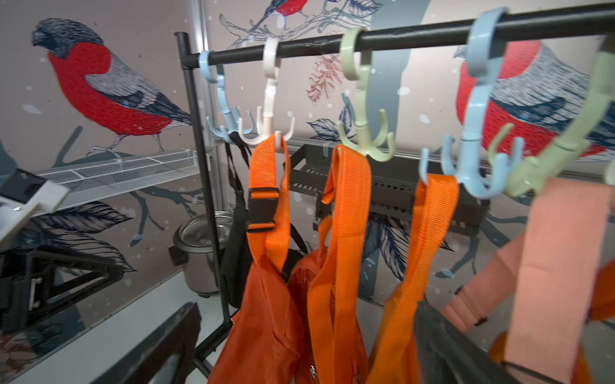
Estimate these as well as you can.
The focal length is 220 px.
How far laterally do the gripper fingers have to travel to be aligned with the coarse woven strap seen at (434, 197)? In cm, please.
10.9 right

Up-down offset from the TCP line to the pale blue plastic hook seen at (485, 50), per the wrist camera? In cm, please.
10.3 up

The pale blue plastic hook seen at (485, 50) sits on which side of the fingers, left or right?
right

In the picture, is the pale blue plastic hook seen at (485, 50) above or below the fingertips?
above

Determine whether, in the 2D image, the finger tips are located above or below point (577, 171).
below

